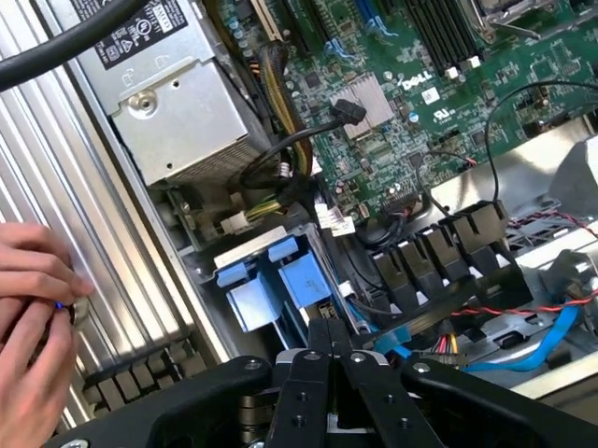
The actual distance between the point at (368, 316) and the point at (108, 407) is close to 28cm.
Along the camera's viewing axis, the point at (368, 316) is 26cm out.
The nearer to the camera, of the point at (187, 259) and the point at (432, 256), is the point at (187, 259).
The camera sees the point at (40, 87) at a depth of 37cm.
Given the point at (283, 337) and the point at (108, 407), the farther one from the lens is the point at (108, 407).
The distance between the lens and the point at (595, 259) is 25cm.
